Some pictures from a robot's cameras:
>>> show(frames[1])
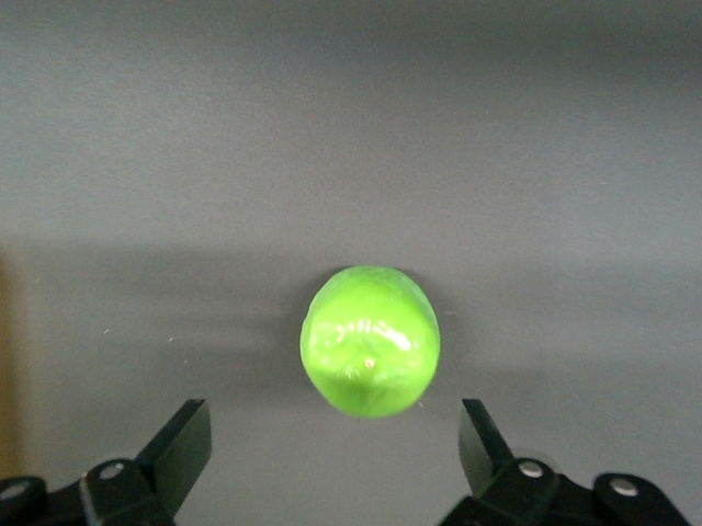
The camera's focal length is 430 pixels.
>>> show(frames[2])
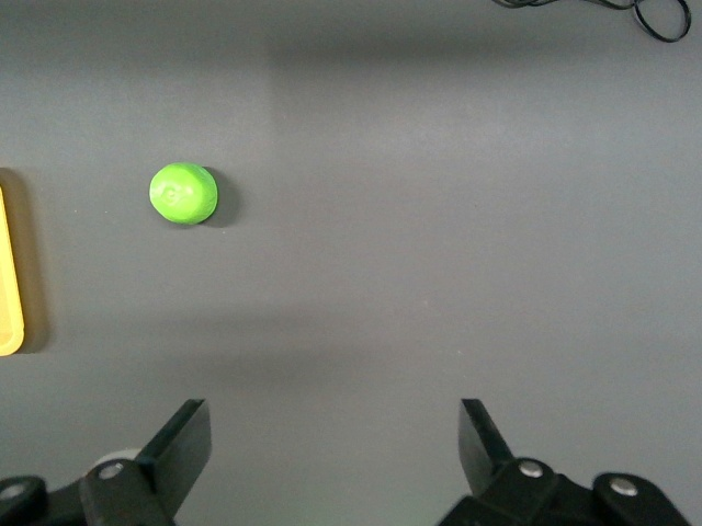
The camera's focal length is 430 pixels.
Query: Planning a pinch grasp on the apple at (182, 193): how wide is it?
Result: For the apple at (182, 193), the width is 0.080 meters.
